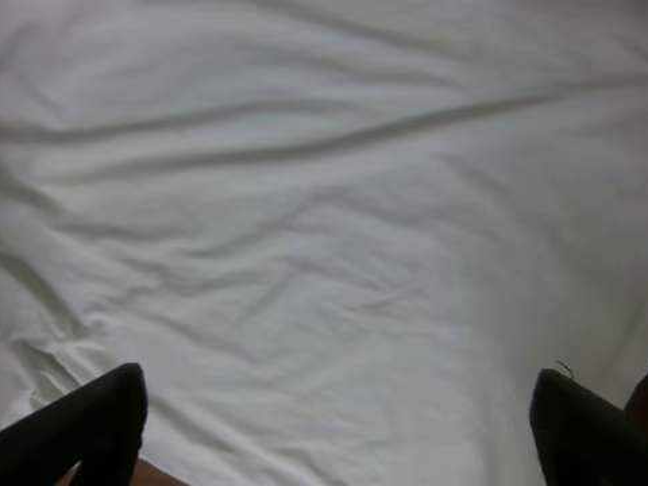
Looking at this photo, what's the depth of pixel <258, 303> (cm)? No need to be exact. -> About 33 centimetres
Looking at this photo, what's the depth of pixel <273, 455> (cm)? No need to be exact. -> About 36 centimetres
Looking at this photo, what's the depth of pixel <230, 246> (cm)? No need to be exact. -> About 33 centimetres
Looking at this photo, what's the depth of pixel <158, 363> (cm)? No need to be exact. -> About 38 centimetres
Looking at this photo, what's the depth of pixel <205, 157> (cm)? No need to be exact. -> About 32 centimetres
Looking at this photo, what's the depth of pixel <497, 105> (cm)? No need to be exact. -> About 26 centimetres
